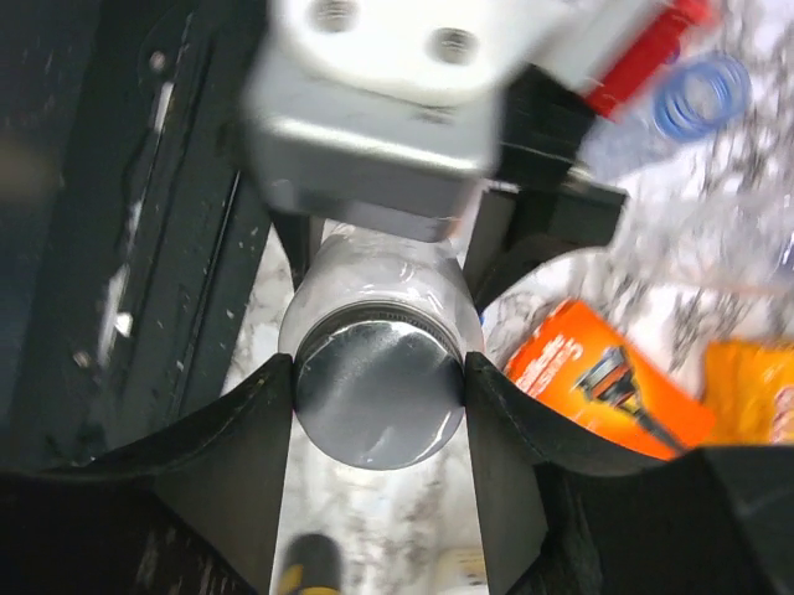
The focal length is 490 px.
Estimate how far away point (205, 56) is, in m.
0.37
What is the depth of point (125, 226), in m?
0.38
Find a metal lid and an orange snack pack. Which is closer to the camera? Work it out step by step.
Metal lid: at (379, 381), depth ≈ 13.9 cm
Orange snack pack: at (577, 366), depth ≈ 41.0 cm
Depths: 13.9 < 41.0
Closer to the camera: metal lid
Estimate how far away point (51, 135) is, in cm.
36.7
